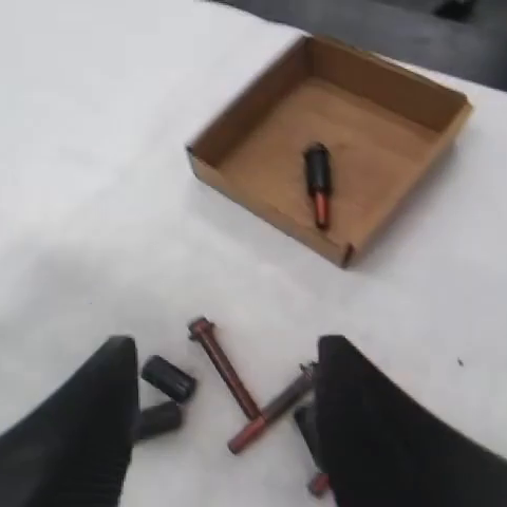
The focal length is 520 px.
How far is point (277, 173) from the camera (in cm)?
41.4
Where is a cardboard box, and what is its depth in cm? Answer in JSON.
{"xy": [386, 120], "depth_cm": 42.9}
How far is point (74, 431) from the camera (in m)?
0.078
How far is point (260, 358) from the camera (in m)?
0.344
